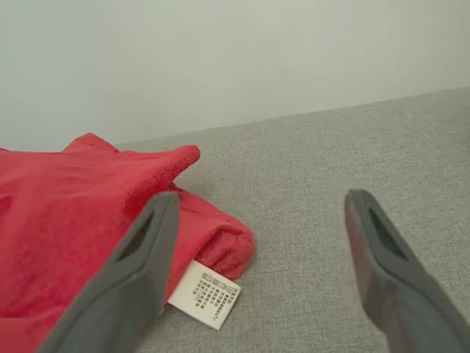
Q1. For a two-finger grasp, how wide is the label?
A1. 3.1cm.

